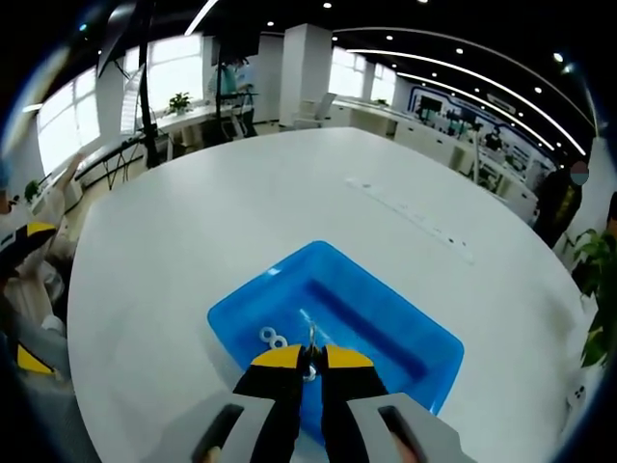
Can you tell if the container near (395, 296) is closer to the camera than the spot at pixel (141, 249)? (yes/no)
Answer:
Yes
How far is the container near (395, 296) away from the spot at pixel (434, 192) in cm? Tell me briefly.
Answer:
Roughly 41.6 centimetres.
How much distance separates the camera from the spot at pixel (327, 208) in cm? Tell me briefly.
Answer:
Somewhere near 32.5 centimetres.
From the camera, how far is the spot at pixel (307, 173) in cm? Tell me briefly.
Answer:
The camera is 42.1 centimetres from the spot at pixel (307, 173).
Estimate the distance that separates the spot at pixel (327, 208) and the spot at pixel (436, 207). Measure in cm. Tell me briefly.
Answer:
Best guess: 25.3 centimetres.
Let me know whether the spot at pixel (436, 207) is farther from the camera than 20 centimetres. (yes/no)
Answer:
Yes
